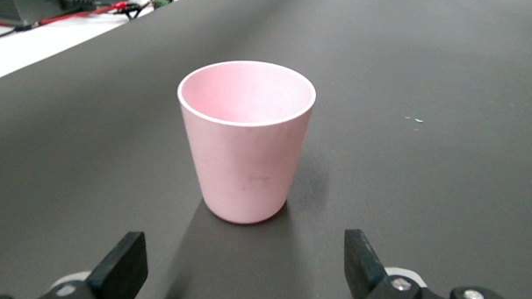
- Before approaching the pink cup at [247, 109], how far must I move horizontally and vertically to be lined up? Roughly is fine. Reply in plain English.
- The in-plane displacement between the gripper axis and the pink cup amounts to 0 cm to the left and 7 cm up.
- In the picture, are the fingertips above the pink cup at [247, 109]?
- No.
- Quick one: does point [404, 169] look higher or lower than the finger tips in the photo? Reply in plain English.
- In the photo, point [404, 169] appears higher than the finger tips.
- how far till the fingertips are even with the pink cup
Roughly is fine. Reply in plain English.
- The gripper's remaining advance to be level with the pink cup is 7 cm.
